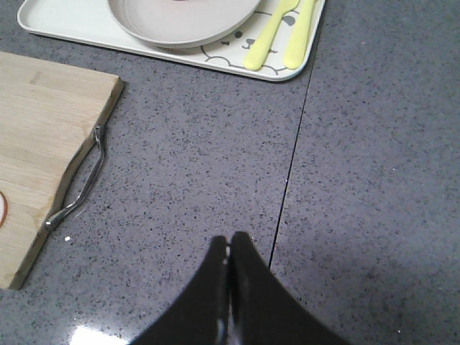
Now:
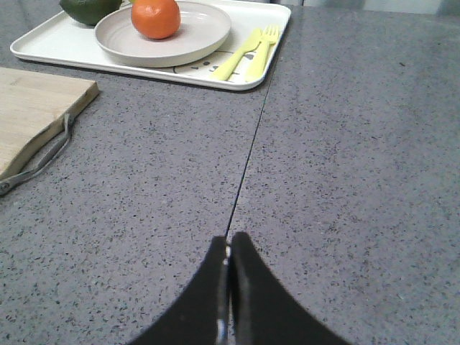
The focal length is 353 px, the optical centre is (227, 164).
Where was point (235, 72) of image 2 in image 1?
[272, 49]
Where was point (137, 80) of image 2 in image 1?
[162, 64]
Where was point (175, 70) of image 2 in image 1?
[203, 49]
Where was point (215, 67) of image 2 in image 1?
[249, 42]
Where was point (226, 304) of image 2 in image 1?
on the gripper
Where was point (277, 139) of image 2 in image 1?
[319, 155]
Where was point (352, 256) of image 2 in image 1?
[388, 310]
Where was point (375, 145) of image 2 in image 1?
[427, 164]
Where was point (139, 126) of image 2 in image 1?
[172, 137]
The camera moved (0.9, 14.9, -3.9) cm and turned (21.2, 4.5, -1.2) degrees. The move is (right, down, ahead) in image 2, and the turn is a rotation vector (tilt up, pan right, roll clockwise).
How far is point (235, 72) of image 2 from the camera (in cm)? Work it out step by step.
In image 1: (272, 49)
Lens distortion: small
Without the rotation = (272, 49) rotated by (-21.2, -4.5, 1.2) degrees = (243, 184)
Disparity in y = 184 − 72 = 112 px
Pixels from centre = 184 − 164 = 20 px
Depth = (focal length × move down − pixels from centre × move ahead) / disparity = (353 × 14.9 − 20 × (-3.9)) / 112 = (5259.7 − (-78)) / 112 = 5337.7 / 112 = 47.7 cm
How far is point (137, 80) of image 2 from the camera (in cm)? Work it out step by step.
In image 1: (162, 64)
Lens distortion: small
Without the rotation = (162, 64) rotated by (-21.2, -4.5, 1.2) degrees = (136, 195)
Disparity in y = 195 − 80 = 115 px
Pixels from centre = 195 − 164 = 31 px
Depth = (focal length × move down − pixels from centre × move ahead) / disparity = (353 × 14.9 − 31 × (-3.9)) / 115 = (5259.7 − (-120.9)) / 115 = 5380.6 / 115 = 46.8 cm
